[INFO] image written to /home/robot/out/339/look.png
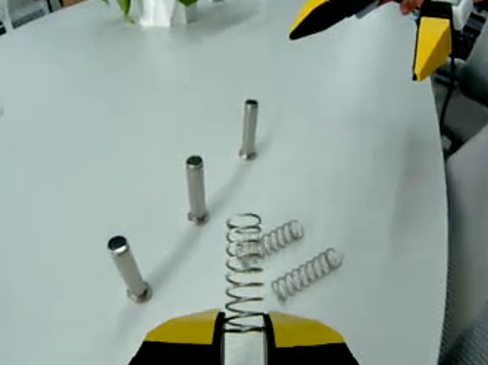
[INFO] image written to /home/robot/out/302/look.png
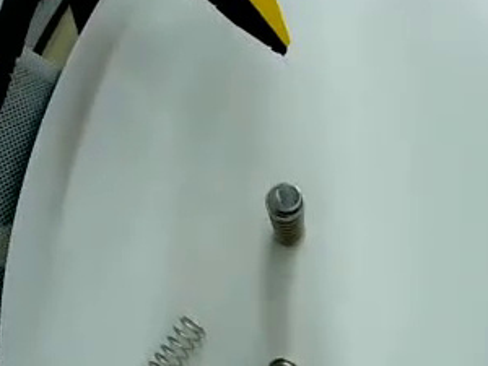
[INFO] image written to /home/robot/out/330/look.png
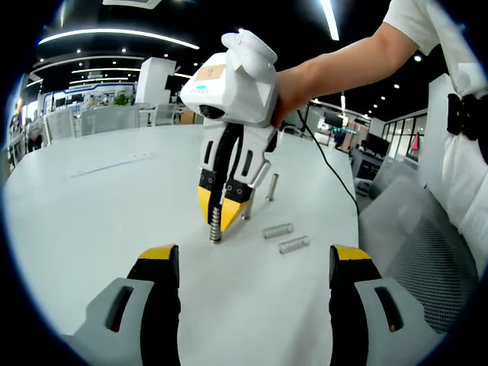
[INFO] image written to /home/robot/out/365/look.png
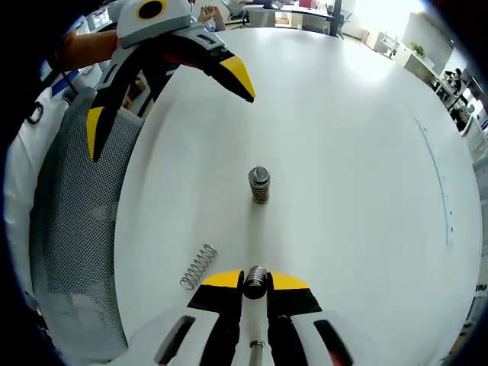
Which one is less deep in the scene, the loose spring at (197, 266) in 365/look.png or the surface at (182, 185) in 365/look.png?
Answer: the loose spring at (197, 266) in 365/look.png
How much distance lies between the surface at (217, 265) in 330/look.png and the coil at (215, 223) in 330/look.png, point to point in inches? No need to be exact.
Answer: 2 inches
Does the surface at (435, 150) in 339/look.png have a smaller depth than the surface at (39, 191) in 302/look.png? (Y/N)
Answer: N
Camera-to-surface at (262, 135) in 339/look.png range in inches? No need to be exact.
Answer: 13 inches
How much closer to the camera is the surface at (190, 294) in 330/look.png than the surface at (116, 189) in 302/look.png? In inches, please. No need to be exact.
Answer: 3 inches
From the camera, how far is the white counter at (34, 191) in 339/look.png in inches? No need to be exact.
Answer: 10 inches
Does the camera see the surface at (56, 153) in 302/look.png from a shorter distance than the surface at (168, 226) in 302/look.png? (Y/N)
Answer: N
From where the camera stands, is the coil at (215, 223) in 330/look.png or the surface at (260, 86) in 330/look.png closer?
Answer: the surface at (260, 86) in 330/look.png
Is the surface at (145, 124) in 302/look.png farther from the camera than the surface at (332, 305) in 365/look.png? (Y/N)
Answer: Y
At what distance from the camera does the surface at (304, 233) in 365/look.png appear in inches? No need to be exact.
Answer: 6 inches
